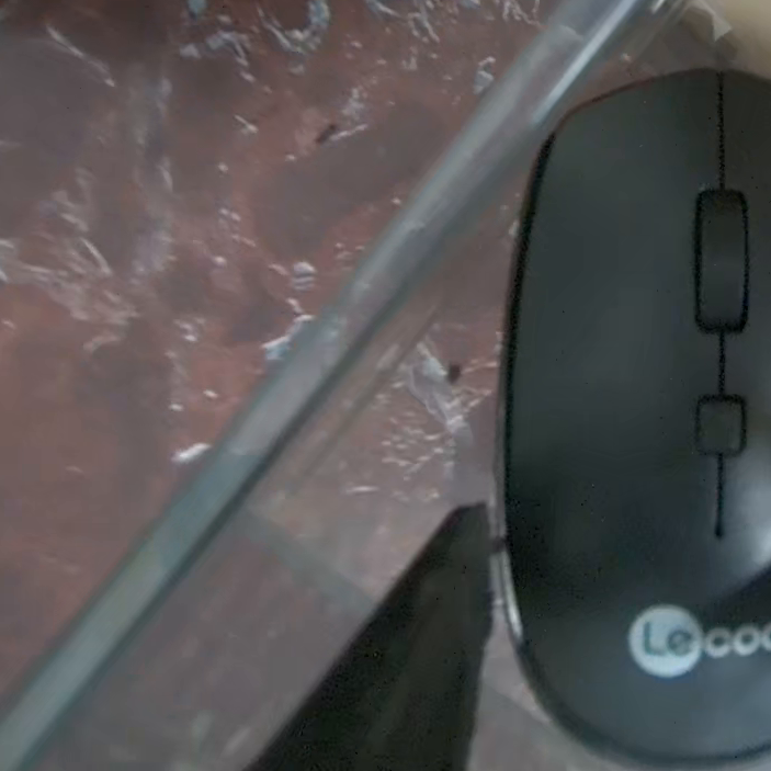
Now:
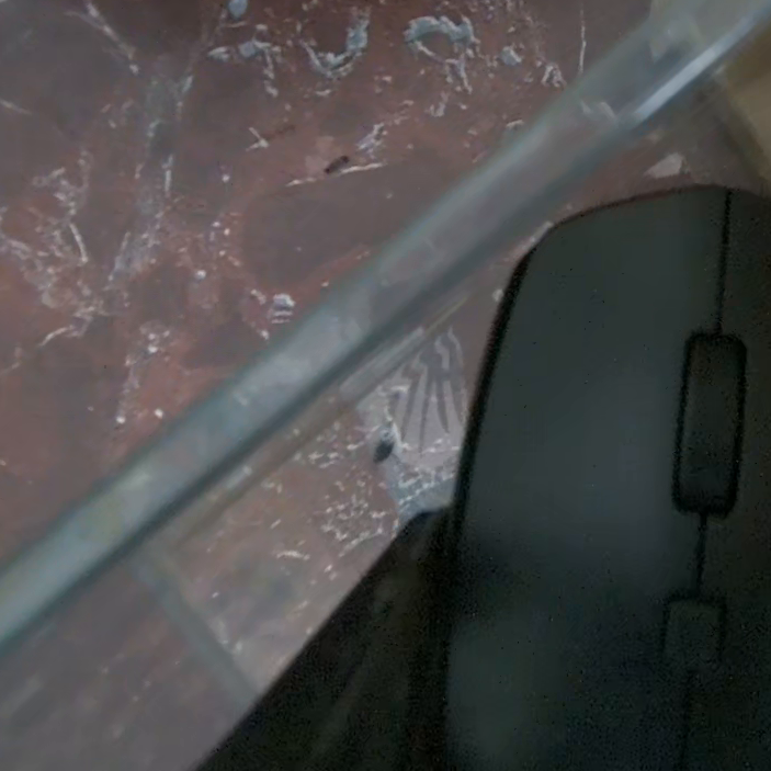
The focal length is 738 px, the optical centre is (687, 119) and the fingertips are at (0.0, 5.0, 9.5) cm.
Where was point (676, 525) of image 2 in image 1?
[700, 348]
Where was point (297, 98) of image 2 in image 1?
[274, 79]
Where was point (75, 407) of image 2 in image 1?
[129, 405]
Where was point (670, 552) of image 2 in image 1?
[697, 371]
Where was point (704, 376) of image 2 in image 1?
[714, 224]
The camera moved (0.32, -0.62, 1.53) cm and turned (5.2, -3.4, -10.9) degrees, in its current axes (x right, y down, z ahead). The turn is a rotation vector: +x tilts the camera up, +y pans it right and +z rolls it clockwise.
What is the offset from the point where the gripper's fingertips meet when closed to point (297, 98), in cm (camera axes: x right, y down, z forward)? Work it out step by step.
In image 1: (274, 79)
Lens distortion: small
Corrected for the turn = (274, 79) rotated by (-5.2, 3.4, 10.9) degrees = (340, 75)
Shift in x = 340 − 297 = 43 px
Pixels from centre = 340 − 687 = -347 px
Depth = (focal length × move right − pixels from centre × move ahead) / shift = (738 × 0.32 − (-347) × 1.53) / 43 = (236.16 − (-530.91)) / 43 = 767.07 / 43 = 17.8 cm
Right of the camera = (x − centre x) × depth / focal length = (297 − 687) × 17.8 / 738 = -9.4 cm
Down from the camera = (y − centre y) × depth / focal length = (98 − 119) × 17.8 / 738 = -0.5 cm
Offset = (right, down, depth) − fingertips = (-9.4, -0.5, 17.8) − (0.0, 5.0, 9.5) = (-9.4, -5.5, 8.3) cm
Is that point where the fingertips would close? no
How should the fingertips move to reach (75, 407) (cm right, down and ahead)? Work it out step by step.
In image 1: (129, 405)
Lens distortion: small, but non-square pixels can throw off triangulation
Depth ≈ 17.9 cm
Right of the camera ≈ -14.9 cm
Down from the camera ≈ 6.6 cm
Offset = (right, down, depth) − fingertips = (-14.9, 6.6, 17.9) − (0.0, 5.0, 9.5) = (-14.9, 1.6, 8.4) cm
Is that point where the fingertips would close? no
